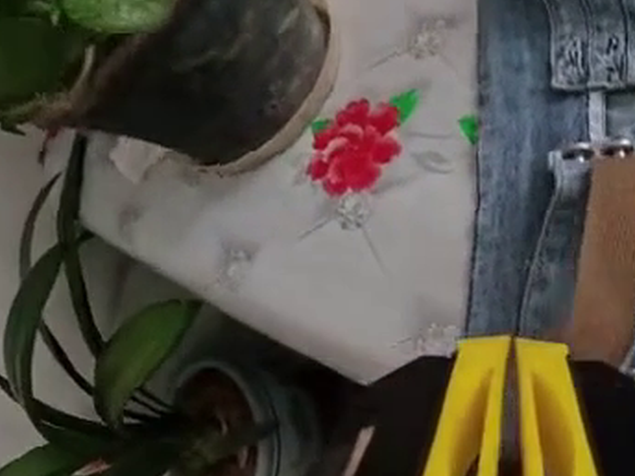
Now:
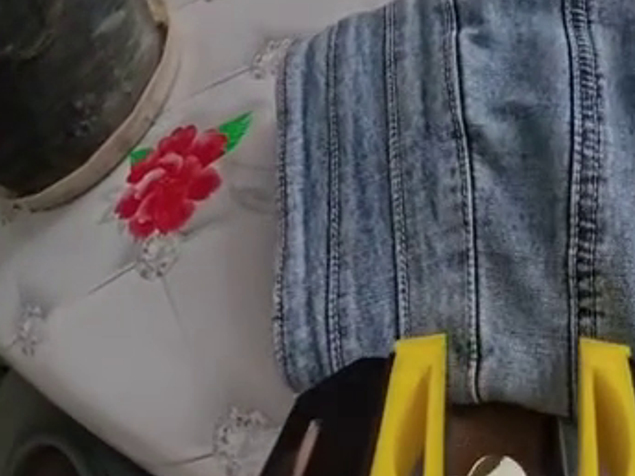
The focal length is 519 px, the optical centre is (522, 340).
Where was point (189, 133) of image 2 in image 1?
[362, 106]
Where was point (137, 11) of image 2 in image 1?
[305, 6]
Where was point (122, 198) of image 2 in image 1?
[311, 162]
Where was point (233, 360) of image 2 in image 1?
[429, 290]
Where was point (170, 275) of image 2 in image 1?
[368, 225]
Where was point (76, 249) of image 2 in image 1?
[272, 206]
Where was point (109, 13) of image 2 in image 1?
[287, 13]
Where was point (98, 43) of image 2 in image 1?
[281, 39]
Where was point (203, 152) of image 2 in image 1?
[380, 122]
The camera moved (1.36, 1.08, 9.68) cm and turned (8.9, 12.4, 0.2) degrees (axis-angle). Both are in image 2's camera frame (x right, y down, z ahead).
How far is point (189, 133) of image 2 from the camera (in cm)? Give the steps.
Same point in image 1: (362, 106)
Lens distortion: too large to triangulate
Depth by eye ≈ 33.6 cm
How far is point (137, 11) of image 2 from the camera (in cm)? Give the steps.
Same point in image 1: (305, 6)
Lens distortion: too large to triangulate
Depth by eye ≈ 28.4 cm
